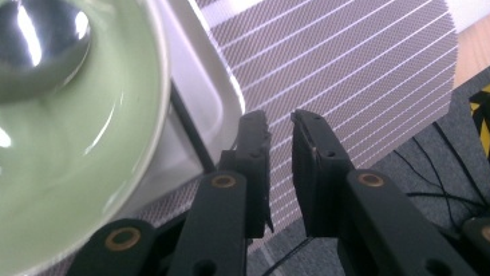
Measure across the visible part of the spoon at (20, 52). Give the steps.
Real size ≈ 3.7 cm
Edge pixels: (1, 4), (38, 95)
Size in pixels = √((38 − 1)² + (95 − 4)²) = 98 px
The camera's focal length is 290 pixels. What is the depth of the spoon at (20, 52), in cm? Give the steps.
Depth = focal length × real size / size in pixels = 290 × 3.7 / 98 = 10.9 cm
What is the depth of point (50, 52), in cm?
11.4
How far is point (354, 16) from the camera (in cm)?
17.8
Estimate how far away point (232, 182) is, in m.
0.068
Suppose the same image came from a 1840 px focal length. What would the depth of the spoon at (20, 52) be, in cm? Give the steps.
Depth = focal length × real size / size in pixels = 1840 × 3.7 / 98 = 69.5 cm
